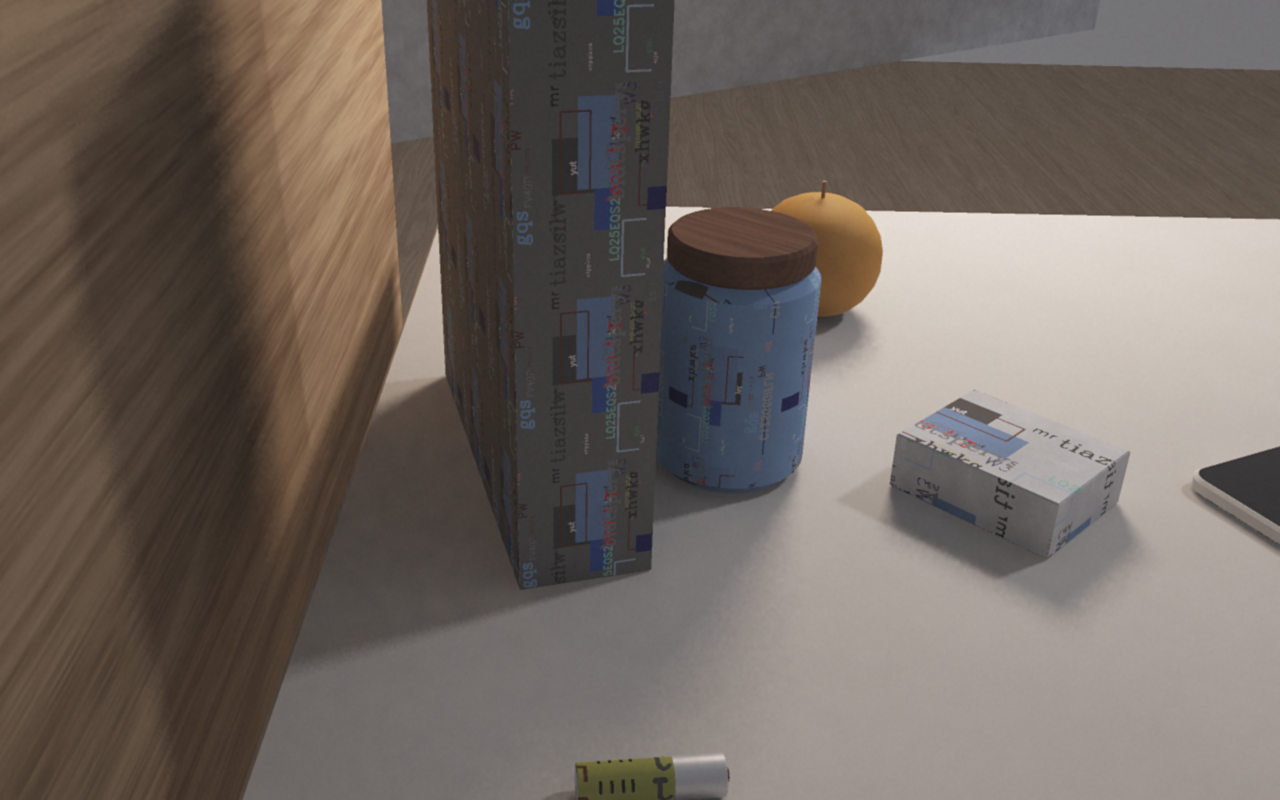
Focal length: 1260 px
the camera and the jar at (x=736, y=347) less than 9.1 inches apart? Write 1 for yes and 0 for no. 0
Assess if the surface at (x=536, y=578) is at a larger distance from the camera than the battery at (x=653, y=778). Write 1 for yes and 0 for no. 1
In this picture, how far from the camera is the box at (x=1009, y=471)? The box at (x=1009, y=471) sits about 22.0 inches away.
